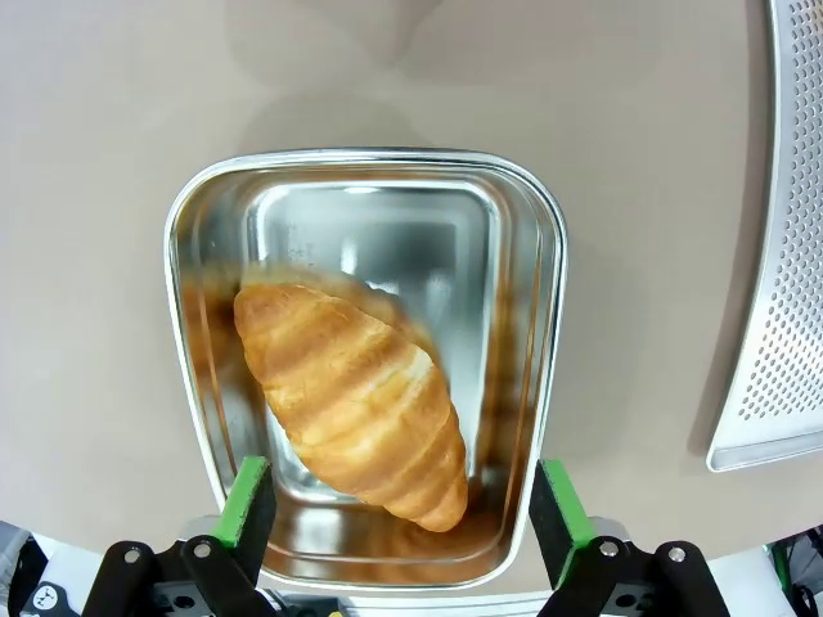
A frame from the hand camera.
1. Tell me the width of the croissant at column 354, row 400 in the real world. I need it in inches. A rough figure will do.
3 in.
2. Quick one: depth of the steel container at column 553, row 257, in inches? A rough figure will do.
5 in.
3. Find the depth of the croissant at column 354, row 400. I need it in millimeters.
174 mm.
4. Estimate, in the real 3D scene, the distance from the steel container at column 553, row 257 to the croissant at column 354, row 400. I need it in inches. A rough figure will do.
4 in.
